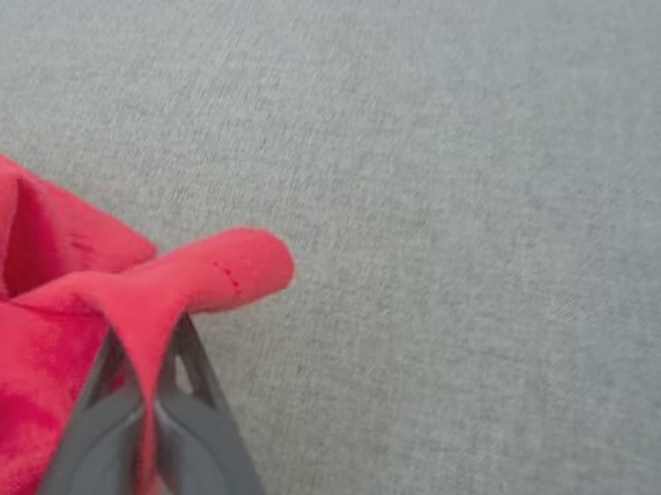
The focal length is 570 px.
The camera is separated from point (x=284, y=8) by 25.0cm.
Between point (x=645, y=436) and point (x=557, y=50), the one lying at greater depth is point (x=557, y=50).
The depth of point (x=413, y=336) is 16.6cm.
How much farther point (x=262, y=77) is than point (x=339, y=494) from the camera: 7.8cm.
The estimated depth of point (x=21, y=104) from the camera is 20.2cm.
